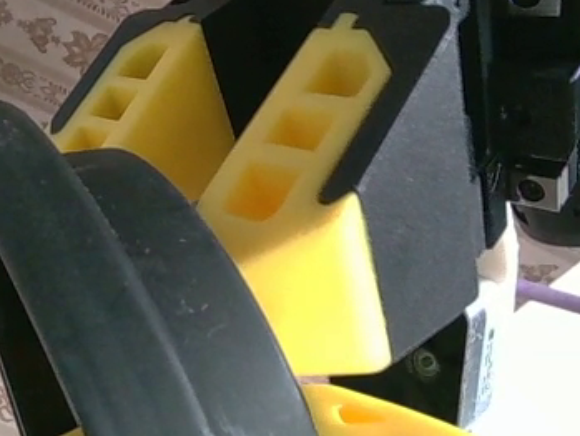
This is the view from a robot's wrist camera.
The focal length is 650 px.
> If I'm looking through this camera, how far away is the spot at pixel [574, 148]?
Around 13.5 centimetres.
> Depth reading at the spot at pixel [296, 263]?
Around 9.3 centimetres.
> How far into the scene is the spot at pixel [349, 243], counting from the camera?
Around 9.3 centimetres.
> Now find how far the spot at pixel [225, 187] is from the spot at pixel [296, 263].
Around 1.8 centimetres.
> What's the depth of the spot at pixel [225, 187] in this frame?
Around 10.1 centimetres.
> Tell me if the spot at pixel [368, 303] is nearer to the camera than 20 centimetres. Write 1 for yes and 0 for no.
1
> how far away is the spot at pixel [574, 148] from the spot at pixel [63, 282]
Around 11.1 centimetres.
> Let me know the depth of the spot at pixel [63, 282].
Around 6.0 centimetres.
